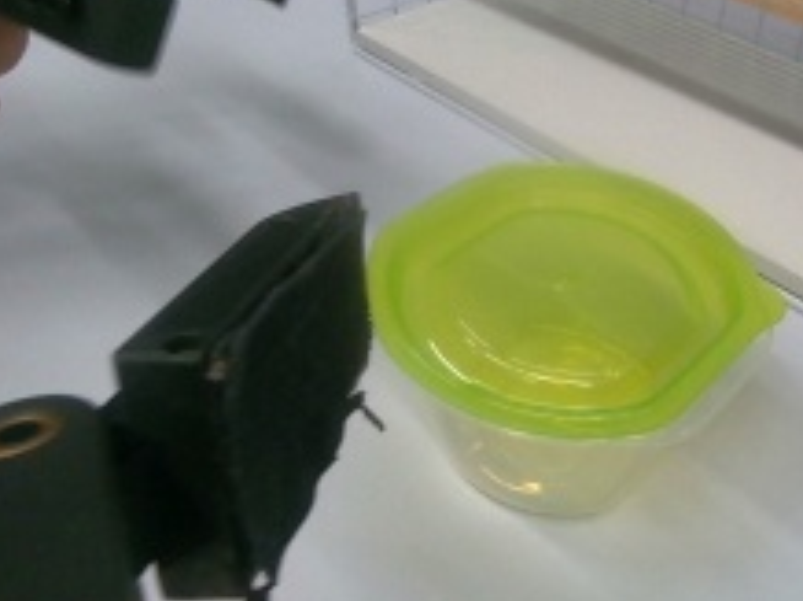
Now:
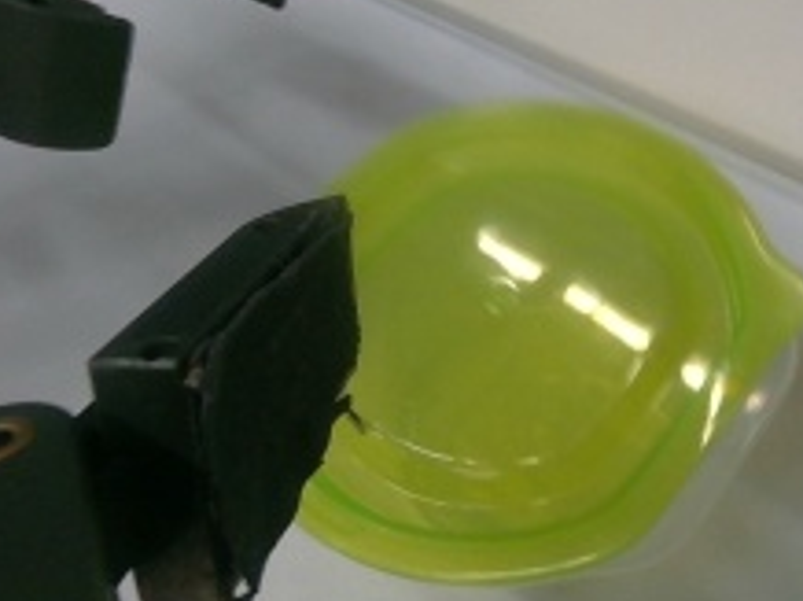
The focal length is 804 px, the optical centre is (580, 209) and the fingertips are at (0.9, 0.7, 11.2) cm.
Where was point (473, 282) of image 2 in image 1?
[522, 286]
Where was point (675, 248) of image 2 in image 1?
[681, 277]
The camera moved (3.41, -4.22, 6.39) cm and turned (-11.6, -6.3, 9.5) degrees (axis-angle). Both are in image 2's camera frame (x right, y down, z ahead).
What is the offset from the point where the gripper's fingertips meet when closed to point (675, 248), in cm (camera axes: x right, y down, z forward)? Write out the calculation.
Match in image 1: (681, 277)
Lens distortion: small
Without the rotation = (681, 277) rotated by (11.6, 6.3, -9.5) degrees = (770, 88)
Shift in y = 88 - 248 = -160 px
Pixels from centre = 88 - 209 = -121 px
Depth = (focal length * move down - pixels from centre * move ahead) / shift = (804 * (-4.22) - (-121) * 6.39) / (-160) = (-3392.88 - (-773.19)) / (-160) = -2619.69 / (-160) = 16.4 cm
Right of the camera = (x - centre x) * depth / focal length = (675 - 580) * 16.4 / 804 = 1.9 cm
Down from the camera = (y - centre y) * depth / focal length = (248 - 209) * 16.4 / 804 = 0.8 cm
Offset = (right, down, depth) - fingertips = (1.9, 0.8, 16.4) - (0.9, 0.7, 11.2) = (1.0, 0.1, 5.2) cm
If I closed now, would that point be between the fingertips? no
